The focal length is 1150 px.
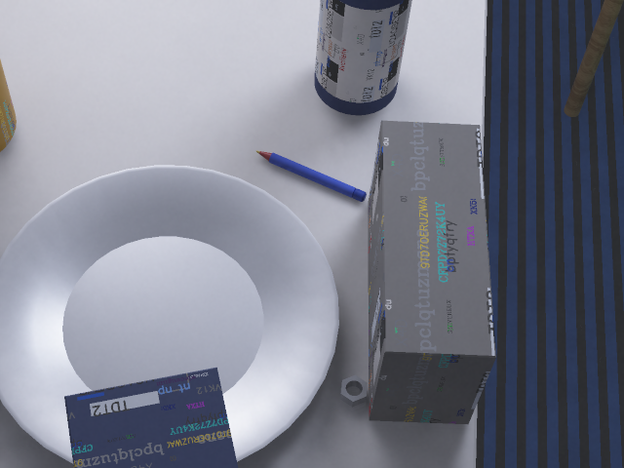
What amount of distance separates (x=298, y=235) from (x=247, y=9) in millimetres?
223

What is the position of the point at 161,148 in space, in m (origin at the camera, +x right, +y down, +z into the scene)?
(-0.108, -0.061, 0.827)

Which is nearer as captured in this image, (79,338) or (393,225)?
(393,225)

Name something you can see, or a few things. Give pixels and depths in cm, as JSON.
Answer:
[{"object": "box", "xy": [428, 275], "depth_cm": 66.9}, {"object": "pen", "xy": [314, 175], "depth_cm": 81.2}]

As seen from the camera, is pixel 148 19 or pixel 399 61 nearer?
pixel 399 61

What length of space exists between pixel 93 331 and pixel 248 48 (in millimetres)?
263

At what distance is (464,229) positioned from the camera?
2.255 ft

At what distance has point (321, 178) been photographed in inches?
31.94

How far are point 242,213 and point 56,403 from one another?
179 mm

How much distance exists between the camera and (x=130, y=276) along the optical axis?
76.6 cm

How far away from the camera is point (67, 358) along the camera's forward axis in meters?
0.732

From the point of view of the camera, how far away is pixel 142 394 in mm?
514

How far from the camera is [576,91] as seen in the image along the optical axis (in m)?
1.988

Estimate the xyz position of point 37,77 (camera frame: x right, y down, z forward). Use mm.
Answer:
(-204, -116, 856)

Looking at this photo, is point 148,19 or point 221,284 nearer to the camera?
point 221,284

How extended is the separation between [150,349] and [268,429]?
97 millimetres

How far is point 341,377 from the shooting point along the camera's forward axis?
73.8 centimetres

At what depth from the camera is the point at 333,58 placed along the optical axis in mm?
809
